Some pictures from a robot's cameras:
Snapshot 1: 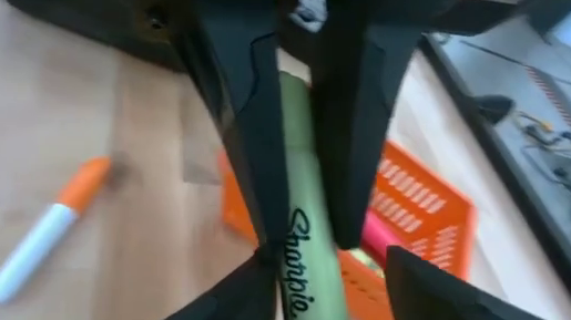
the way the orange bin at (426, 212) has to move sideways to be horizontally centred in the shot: left.
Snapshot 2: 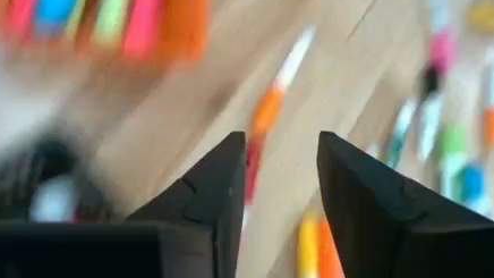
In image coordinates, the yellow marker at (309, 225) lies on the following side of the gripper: right.
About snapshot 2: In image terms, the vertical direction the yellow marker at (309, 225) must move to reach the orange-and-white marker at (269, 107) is up.
